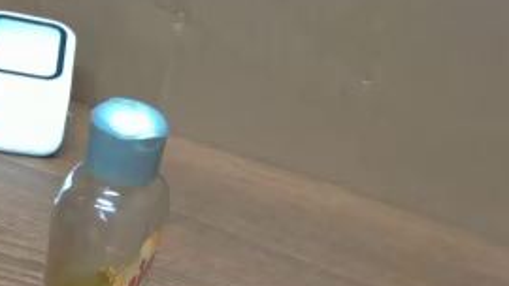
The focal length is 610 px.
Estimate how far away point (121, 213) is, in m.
0.242
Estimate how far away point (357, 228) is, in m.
0.562
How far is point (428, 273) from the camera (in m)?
0.524
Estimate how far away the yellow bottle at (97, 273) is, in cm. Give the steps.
Actual size ≈ 4.1 cm
Endpoints: (47, 261), (142, 284)
Size in the image = sqrt((142 - 47)^2 + (284 - 261)^2) = 98 px
Distance = focal length * actual size / size in the image = 610 * 4.1 / 98 = 25.5 cm
